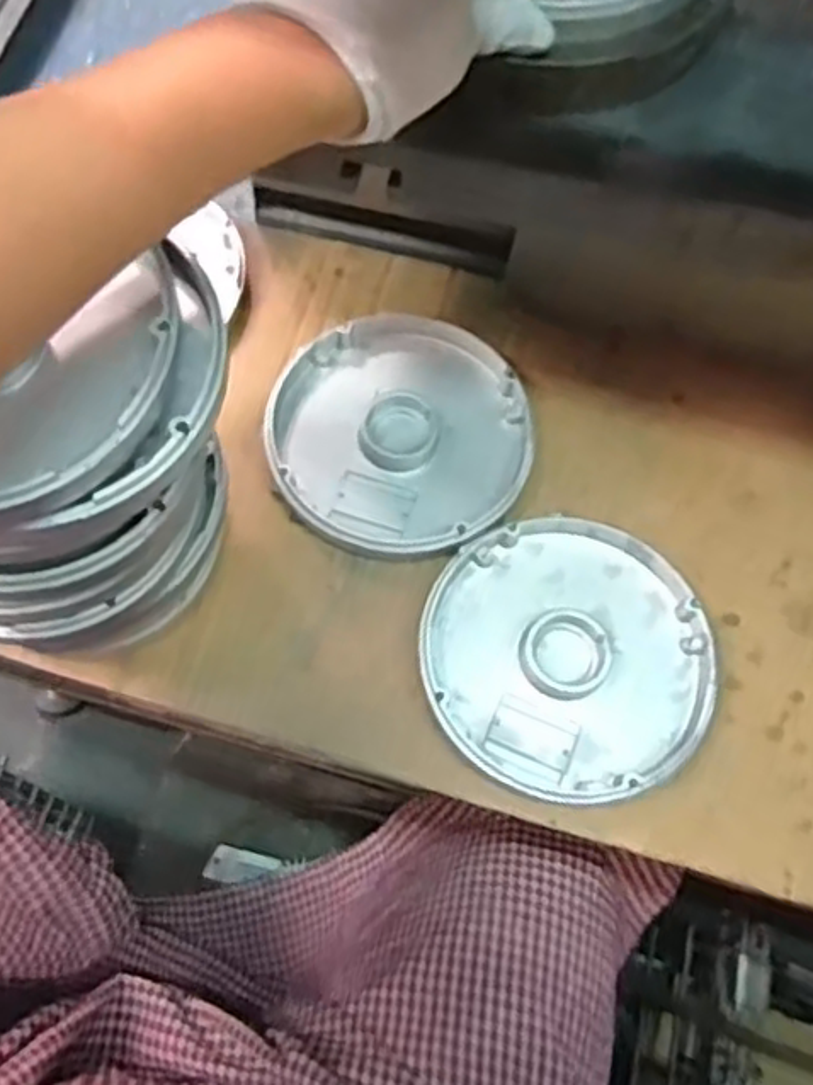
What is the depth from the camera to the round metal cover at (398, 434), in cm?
53.9
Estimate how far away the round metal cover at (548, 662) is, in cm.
49.5
